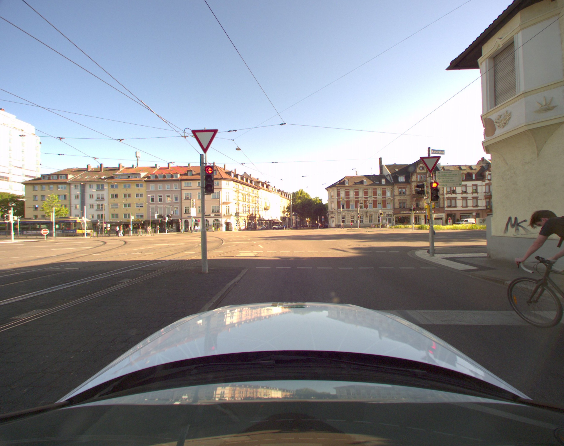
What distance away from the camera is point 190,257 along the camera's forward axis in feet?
30.6

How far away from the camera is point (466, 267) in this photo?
22.4 ft

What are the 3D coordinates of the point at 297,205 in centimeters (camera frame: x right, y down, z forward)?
(363, -509, 6687)

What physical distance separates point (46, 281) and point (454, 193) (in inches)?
2889

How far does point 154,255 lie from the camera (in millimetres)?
10028

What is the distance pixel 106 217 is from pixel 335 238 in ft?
221

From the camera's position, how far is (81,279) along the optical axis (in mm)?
5628

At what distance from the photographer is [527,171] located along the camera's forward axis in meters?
6.40

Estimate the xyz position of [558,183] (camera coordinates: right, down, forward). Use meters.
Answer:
(7.33, -1.02, 5.68)

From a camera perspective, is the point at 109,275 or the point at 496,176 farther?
the point at 496,176

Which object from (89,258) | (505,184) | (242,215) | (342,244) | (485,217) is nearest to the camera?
(505,184)

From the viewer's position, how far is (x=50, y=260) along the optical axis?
9313 mm

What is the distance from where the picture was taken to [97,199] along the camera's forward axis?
192ft

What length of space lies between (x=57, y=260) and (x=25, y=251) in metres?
9.65

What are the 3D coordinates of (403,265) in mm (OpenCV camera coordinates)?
(4107, 1498, 7359)

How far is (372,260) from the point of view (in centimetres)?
828

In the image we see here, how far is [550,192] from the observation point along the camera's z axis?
5865 millimetres

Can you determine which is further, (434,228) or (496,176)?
(434,228)

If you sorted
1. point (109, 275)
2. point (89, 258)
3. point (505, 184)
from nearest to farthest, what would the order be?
1. point (109, 275)
2. point (505, 184)
3. point (89, 258)

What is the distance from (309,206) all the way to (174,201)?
40.1 meters

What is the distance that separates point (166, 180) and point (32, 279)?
5938 cm

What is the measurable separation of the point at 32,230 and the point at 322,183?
50.7m
